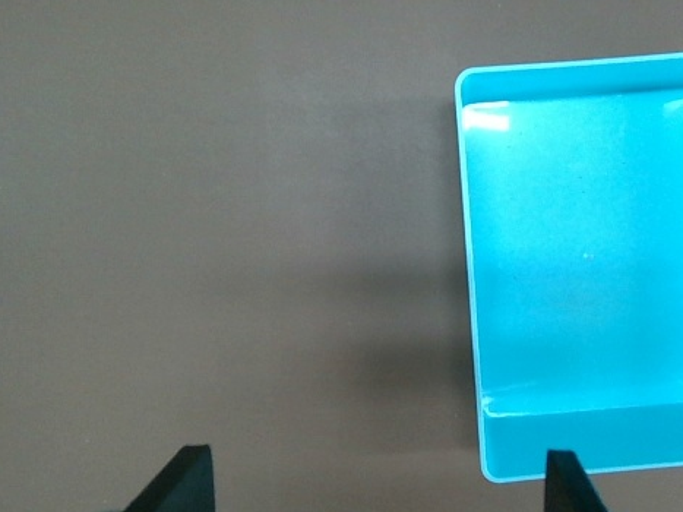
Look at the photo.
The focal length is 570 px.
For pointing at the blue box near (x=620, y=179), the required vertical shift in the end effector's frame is up.
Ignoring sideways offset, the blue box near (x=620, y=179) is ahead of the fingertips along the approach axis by 36.7 cm.
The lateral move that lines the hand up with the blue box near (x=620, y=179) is 19.7 cm right.
